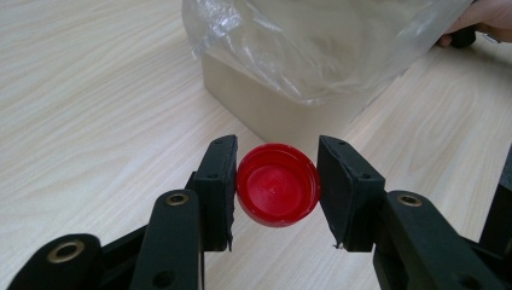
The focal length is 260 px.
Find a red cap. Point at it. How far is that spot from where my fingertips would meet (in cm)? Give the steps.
Where the fingertips would meet: at (278, 162), depth ≈ 11.4 cm
Red cap: at (277, 192), depth ≈ 8.9 cm
Forward = object depth - fingertip depth = 8.9 - 11.4 = -2.5 cm
Right of the fingertips ≈ -0.2 cm
Down from the fingertips ≈ 0.9 cm
Straight-line distance = √(forward² + right² + down²) = √((-2.5)² + (-0.2)² + 0.9²) = 2.7 cm
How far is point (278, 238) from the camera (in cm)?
18.3
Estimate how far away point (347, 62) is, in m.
0.123
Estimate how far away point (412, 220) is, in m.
0.062
